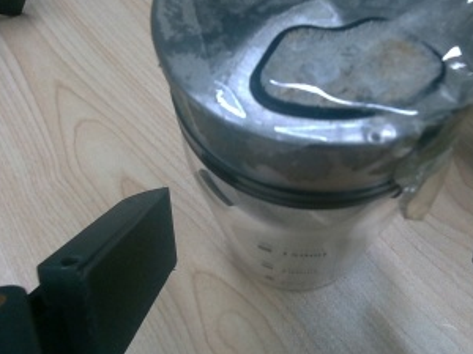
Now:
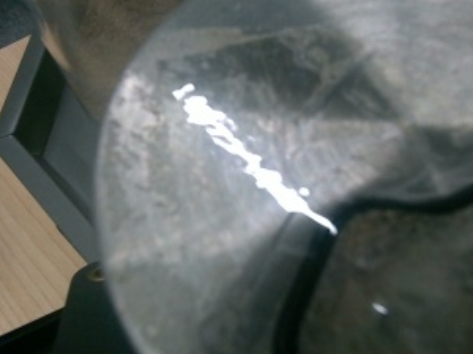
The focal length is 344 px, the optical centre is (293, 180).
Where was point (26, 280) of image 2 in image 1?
out of view
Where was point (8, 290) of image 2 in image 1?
out of view
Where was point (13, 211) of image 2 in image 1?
out of view
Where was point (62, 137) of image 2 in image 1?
out of view
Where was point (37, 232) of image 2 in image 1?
out of view
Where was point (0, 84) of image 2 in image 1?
out of view
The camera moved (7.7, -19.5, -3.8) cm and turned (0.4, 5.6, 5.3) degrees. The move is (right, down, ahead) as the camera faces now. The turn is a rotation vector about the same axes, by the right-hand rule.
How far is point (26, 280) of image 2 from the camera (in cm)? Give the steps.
In image 1: out of view, so can't triangulate
Estimated depth ~ 24.7 cm
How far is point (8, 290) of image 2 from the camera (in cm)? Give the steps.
In image 1: out of view, so can't triangulate
Estimated depth ~ 24.3 cm
